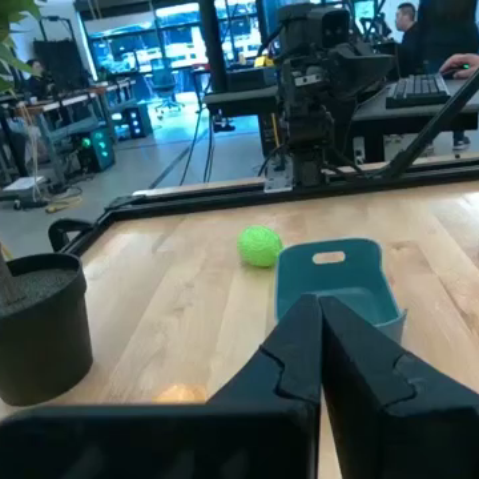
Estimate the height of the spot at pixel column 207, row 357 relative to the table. approx. 0.0 centimeters
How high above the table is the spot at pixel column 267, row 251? approx. 2.7 centimeters
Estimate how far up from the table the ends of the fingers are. approx. 19.4 centimeters
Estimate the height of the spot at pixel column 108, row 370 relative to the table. approx. 0.0 centimeters
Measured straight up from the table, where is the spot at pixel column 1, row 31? approx. 28.9 centimeters
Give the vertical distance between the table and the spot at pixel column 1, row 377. approx. 4.2 centimeters
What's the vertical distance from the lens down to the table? approx. 26.0 centimeters
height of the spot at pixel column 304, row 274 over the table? approx. 3.6 centimeters
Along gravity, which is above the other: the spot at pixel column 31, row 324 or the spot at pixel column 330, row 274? the spot at pixel column 31, row 324
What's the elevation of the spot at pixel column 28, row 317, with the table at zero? approx. 9.2 centimeters
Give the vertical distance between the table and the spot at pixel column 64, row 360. approx. 3.3 centimeters
